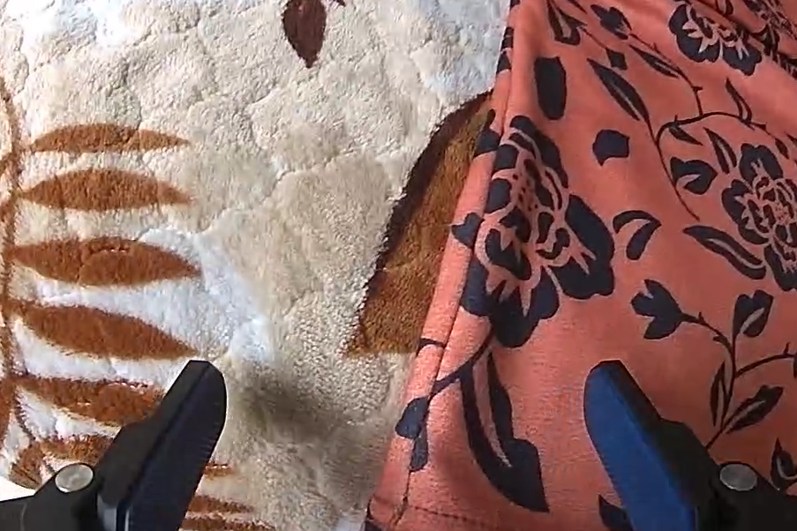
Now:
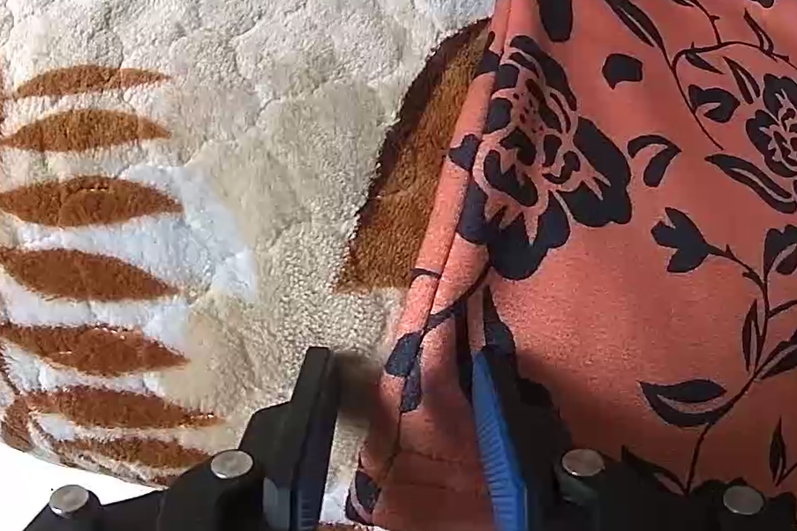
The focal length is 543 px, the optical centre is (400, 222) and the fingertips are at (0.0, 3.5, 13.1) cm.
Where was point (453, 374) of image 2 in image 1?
[457, 436]
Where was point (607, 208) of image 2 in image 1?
[593, 281]
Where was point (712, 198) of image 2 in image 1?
[688, 268]
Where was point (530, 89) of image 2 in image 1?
[527, 169]
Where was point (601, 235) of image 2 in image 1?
[587, 306]
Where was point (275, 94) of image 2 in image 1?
[290, 166]
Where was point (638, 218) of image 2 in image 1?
[620, 290]
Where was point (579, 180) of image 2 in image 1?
[568, 255]
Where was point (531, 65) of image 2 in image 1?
[529, 145]
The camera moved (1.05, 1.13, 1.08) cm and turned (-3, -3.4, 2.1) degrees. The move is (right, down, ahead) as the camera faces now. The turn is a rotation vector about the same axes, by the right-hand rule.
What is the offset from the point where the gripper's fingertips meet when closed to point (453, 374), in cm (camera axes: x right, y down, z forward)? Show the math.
Same point in image 1: (457, 436)
Lens distortion: small
With the camera's turn undone = (457, 436) rotated by (3, 3.4, -2.1) degrees = (496, 403)
Disparity in x = 496 - 453 = 43 px
Pixels from centre = 496 - 400 = 96 px
Depth = (focal length · move right - pixels from centre · move ahead) / disparity = (543 · 1.05 - 96 · 1.08) / 43 = (570.15 - 103.68) / 43 = 466.47 / 43 = 10.8 cm
Right of the camera = (x - centre x) · depth / focal length = (453 - 400) · 10.8 / 543 = 1.1 cm
Down from the camera = (y - centre y) · depth / focal length = (374 - 222) · 10.8 / 543 = 3.0 cm
From the fingertips = (right, down, depth) - fingertips = (1.1, 3.0, 10.8) - (0.0, 3.5, 13.1) = (1.1, -0.5, -2.3) cm
Would the fingertips close on that exact spot? yes
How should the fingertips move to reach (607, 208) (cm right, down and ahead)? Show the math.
Same point in image 1: (593, 281)
Lens distortion: too large to triangulate
Depth ≈ 14.3 cm
Right of the camera ≈ 5.8 cm
Down from the camera ≈ -0.4 cm
From the fingertips = (right, down, depth) - fingertips = (5.8, -0.4, 14.3) - (0.0, 3.5, 13.1) = (5.8, -3.9, 1.2) cm
Would the fingertips close on that exact spot? no
